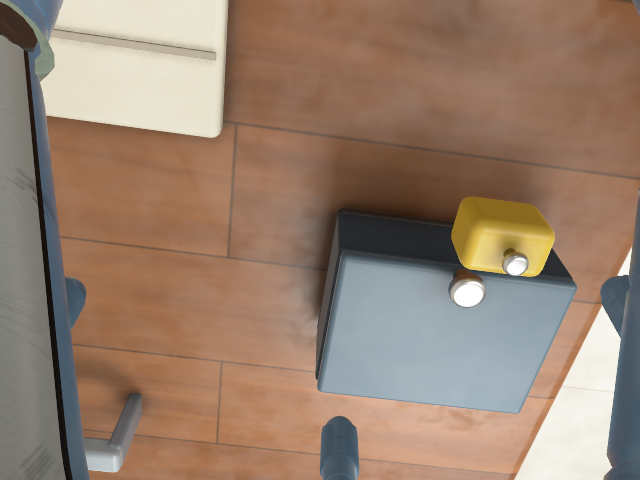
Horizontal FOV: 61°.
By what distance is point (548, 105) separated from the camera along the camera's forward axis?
18.07 inches

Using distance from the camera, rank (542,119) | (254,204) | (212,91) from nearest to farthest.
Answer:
(212,91) < (542,119) < (254,204)

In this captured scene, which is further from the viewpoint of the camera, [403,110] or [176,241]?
[176,241]

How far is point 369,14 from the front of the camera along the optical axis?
0.425 m

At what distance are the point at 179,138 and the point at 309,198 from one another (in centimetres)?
12.8

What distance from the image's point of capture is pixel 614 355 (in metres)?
1.712

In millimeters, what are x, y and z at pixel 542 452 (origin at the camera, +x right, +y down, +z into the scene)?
(800, 764, 1950)

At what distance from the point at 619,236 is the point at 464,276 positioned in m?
0.213

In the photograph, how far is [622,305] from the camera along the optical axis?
171mm

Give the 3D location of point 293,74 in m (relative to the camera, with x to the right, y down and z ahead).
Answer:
(-0.022, -0.137, 0.450)

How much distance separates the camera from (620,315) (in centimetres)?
16.9

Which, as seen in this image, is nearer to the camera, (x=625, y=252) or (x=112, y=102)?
(x=112, y=102)

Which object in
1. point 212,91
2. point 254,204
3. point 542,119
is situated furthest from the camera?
point 254,204

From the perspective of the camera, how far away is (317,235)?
52.7 cm

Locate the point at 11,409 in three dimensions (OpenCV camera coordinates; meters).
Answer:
(-0.024, 0.013, 0.042)

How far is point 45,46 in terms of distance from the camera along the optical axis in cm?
7.3

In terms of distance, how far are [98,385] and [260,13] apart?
18.06 inches

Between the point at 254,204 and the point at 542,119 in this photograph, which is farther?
the point at 254,204

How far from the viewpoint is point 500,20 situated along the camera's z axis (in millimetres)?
426

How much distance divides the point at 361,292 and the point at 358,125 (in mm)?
145

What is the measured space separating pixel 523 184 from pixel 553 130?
0.054 meters

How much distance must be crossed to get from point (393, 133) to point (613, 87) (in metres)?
0.184

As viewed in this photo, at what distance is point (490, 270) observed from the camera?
0.355 m
